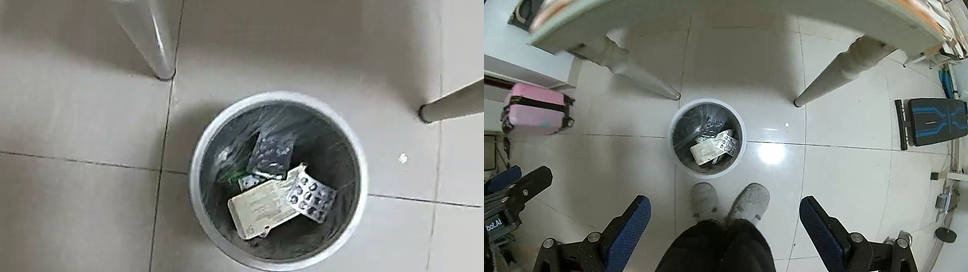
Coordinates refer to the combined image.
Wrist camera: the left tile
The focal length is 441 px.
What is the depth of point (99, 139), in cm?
93.6
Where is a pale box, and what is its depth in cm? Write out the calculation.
Pixel: (261, 209)
Endpoints: (262, 182), (283, 223)
Apparent size = √((283 - 262)² + (223 - 182)²) = 46 px
Real size ≈ 7.8 cm
Depth = focal length · real size / apparent size = 441 · 7.8 / 46 = 74.8 cm
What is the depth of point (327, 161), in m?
0.730
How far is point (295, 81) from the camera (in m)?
0.955
